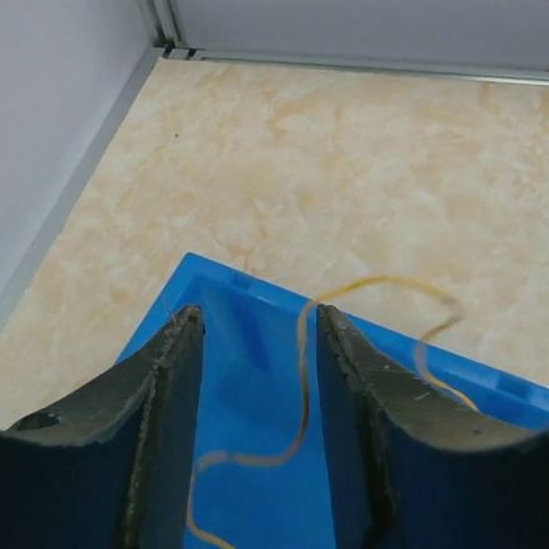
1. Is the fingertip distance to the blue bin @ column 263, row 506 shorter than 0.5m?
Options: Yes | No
Yes
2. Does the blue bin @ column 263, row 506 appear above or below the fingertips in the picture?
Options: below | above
below
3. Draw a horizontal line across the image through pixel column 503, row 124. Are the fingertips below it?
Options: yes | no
yes
